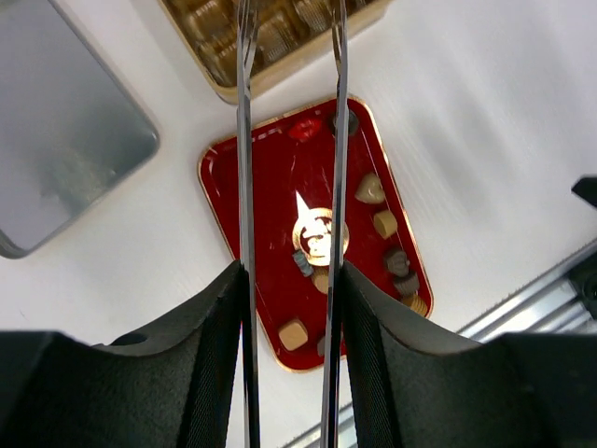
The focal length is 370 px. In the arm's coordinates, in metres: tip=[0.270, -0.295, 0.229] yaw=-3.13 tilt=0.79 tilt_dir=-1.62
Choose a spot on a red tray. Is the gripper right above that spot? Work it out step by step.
Red tray: pixel (293, 153)
Where the gripper would land: (278, 226)
Gap right in the picture ≈ 0.014 m
Gap up in the picture ≈ 0.070 m
Picture right, in the arm's axes = (cos(yaw), sin(yaw)) = (cos(-3.13), sin(-3.13)) = (-1.000, -0.012)
Picture up, in the arm's axes = (-sin(yaw), cos(yaw)) = (0.012, -1.000)
Move = gap right · picture right + gap up · picture up = 0.014 · (-1.000, -0.012) + 0.070 · (0.012, -1.000) = (-0.013, -0.070) m
Target = tip + move = (0.270, -0.295) + (-0.013, -0.070) = (0.257, -0.365) m
Distance to move = √((-0.013)² + (-0.070)²) = 0.071 m
Lined up (within 0.02 m)? 0.071 ≥ 0.02, so no
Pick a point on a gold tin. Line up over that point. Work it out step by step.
Gold tin: pixel (295, 35)
Where the gripper would land: (278, 226)
Gap right in the picture ≈ 0.014 m
Gap up in the picture ≈ 0.173 m
Picture right, in the arm's axes = (cos(yaw), sin(yaw)) = (cos(-3.13), sin(-3.13)) = (-1.000, -0.012)
Picture up, in the arm's axes = (-sin(yaw), cos(yaw)) = (0.012, -1.000)
Move = gap right · picture right + gap up · picture up = 0.014 · (-1.000, -0.012) + 0.173 · (0.012, -1.000) = (-0.012, -0.173) m
Target = tip + move = (0.270, -0.295) + (-0.012, -0.173) = (0.258, -0.468) m
Distance to move = √((-0.012)² + (-0.173)²) = 0.173 m
Lined up already (within 0.02 m)? 0.173 ≥ 0.02, so no
